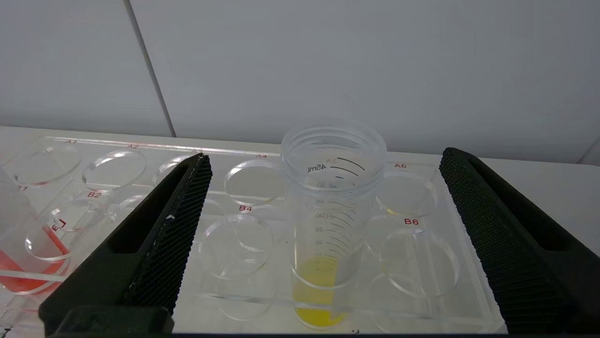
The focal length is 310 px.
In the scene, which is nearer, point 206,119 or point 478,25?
point 478,25

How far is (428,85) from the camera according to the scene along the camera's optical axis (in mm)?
252

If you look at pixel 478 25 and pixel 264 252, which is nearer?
pixel 264 252

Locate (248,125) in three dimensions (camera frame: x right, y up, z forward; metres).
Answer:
(-0.052, 0.046, 0.293)

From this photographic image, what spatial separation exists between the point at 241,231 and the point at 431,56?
195 mm

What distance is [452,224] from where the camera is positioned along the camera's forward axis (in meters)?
0.219

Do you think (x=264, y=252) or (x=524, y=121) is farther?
(x=524, y=121)

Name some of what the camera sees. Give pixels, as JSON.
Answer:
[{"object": "yellow-pigment tube", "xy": [328, 225]}]

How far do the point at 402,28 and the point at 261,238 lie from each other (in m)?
0.182

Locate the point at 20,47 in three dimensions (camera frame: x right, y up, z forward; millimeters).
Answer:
(-240, 107, 259)

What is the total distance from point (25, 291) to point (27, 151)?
18.7cm

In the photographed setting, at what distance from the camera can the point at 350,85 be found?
0.258 metres

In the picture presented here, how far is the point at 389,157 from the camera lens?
276 millimetres

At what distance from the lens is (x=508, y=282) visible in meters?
0.081

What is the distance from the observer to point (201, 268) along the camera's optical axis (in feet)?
0.618

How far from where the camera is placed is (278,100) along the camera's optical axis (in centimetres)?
27.3

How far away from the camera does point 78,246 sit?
0.183 meters

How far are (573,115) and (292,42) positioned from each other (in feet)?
0.814
